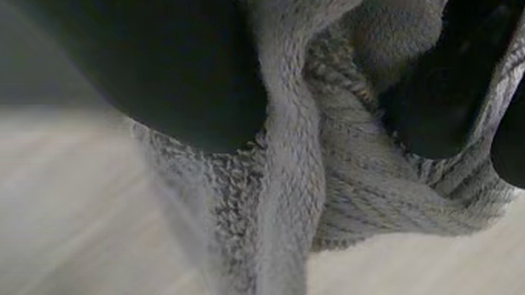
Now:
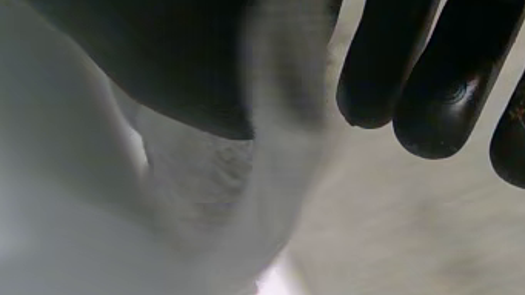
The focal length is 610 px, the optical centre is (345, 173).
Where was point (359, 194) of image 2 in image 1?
out of view
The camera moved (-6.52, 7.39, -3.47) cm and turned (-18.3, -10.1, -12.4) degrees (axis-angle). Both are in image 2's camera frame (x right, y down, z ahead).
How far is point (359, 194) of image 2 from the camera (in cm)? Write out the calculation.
In image 1: out of view, so can't triangulate
Estimated depth: about 61.5 cm
